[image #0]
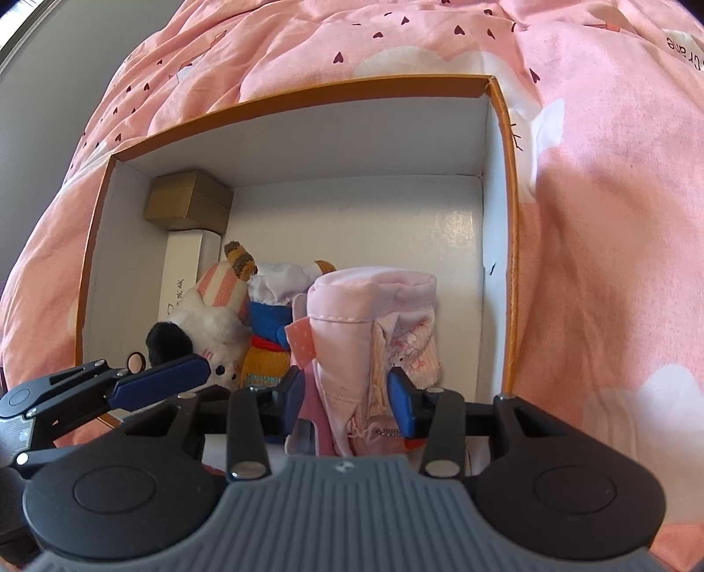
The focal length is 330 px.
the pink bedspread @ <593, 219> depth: 15.1 cm
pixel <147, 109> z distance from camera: 34.5 cm
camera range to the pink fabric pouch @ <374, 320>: 14.2 cm
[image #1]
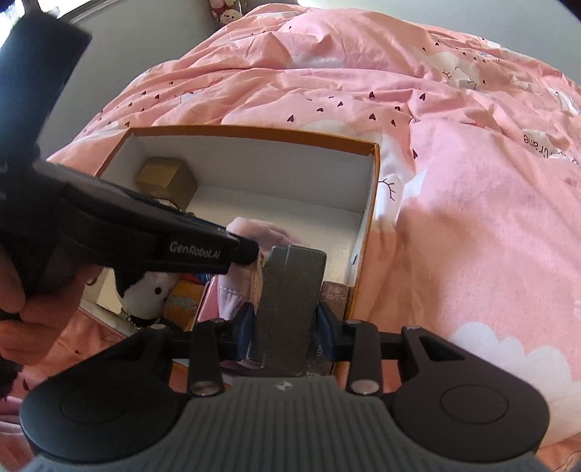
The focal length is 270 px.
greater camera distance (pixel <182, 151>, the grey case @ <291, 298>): Pixel <182, 151>
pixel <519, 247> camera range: 17.6 cm
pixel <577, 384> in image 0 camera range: 14.8 cm
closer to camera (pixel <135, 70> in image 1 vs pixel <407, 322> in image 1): Pixel <407, 322> in image 1
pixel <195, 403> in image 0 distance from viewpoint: 8.3 cm
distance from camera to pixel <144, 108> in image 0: 34.5 cm
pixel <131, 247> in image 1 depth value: 7.4 cm
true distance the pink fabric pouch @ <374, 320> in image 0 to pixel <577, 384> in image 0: 12.4 cm
